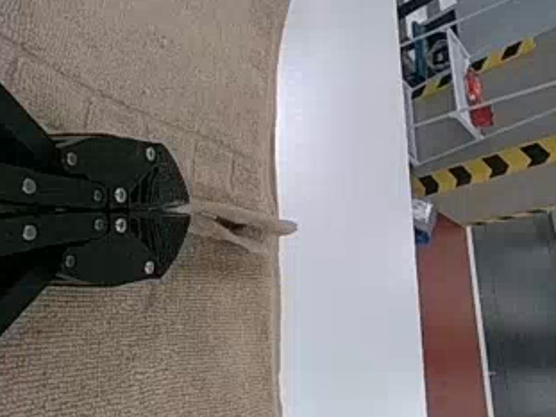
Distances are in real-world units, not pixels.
Pixel <149, 129> lies at a distance from pixel <265, 127> of about 9 centimetres.
In this photo, of pixel <265, 127> and pixel <526, 67>, the one closer to the camera is pixel <265, 127>.
Of pixel <370, 85> and pixel <149, 129>, the shallower in depth is pixel <149, 129>.
Relative to the camera, pixel <497, 278> sits at a depth of 311 centimetres.
As for pixel <344, 340> and pixel <474, 65>, the farther away is pixel <474, 65>.
From pixel <474, 65> to pixel <526, 67> it is 30 centimetres.
